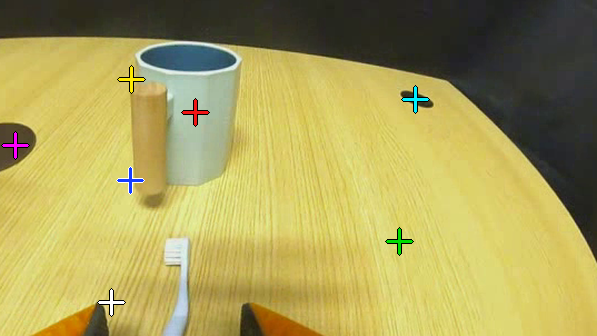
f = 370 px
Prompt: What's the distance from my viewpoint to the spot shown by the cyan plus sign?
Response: approx. 0.517 meters

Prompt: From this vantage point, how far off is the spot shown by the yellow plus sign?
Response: approx. 0.395 meters

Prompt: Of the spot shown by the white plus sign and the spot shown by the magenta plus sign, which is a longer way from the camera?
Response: the spot shown by the magenta plus sign

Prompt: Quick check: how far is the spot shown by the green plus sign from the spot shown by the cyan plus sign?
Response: approx. 0.322 meters

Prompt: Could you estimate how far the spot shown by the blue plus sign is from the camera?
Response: approx. 0.251 meters

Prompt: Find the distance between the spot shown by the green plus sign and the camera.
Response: approx. 0.267 meters

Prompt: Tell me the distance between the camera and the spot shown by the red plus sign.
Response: approx. 0.227 meters

